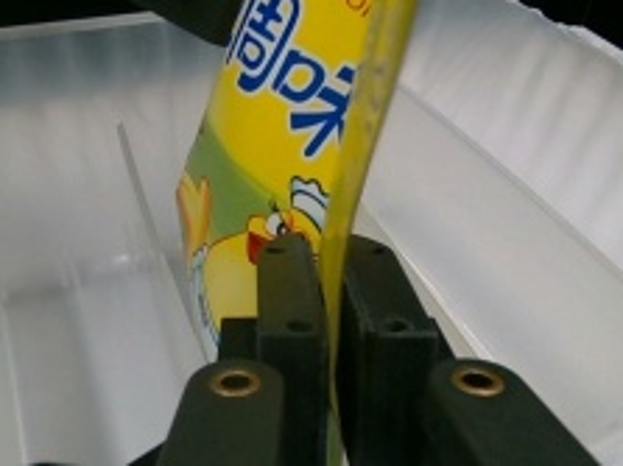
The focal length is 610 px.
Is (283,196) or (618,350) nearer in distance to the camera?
(283,196)

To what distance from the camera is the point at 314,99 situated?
0.086 meters

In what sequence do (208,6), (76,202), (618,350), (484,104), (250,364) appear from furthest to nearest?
(484,104)
(76,202)
(618,350)
(208,6)
(250,364)

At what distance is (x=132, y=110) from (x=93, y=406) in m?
0.094

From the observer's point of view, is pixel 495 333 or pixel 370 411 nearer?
pixel 370 411

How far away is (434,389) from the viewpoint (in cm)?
6.7

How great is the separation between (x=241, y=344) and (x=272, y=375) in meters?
0.016

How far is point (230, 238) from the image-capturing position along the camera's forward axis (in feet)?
0.321

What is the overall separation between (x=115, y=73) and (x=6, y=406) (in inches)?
4.22

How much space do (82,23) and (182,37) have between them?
30 millimetres

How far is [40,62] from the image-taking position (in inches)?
6.71

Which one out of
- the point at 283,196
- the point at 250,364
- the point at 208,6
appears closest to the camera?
the point at 250,364

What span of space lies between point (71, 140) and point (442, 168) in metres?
0.129

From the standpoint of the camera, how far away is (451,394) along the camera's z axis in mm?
66

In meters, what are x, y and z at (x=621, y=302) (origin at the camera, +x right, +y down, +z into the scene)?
(0.089, 0.020, 0.181)

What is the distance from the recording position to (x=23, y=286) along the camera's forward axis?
0.690 ft

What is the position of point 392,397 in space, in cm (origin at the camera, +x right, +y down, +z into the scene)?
(1.0, 2.0, 7.5)

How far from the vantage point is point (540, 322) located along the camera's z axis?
0.202 m

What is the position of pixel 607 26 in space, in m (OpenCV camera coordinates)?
(0.594, -0.416, 1.267)

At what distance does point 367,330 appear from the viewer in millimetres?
75

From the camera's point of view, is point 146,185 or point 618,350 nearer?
point 618,350

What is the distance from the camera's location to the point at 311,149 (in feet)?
0.289

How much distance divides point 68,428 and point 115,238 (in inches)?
2.82
